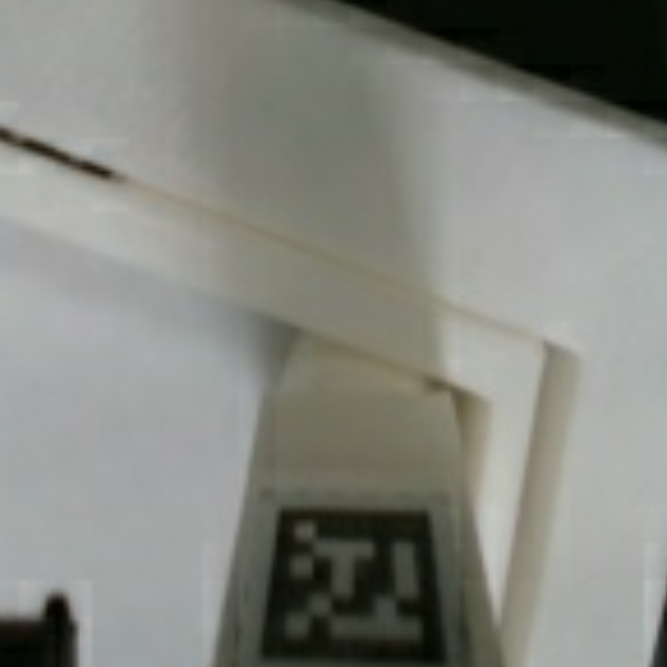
From the camera's point of view, is the leg at (361, 531) more than 7 cm away? Answer yes or no. (Use none if it's out of view.)
=> yes
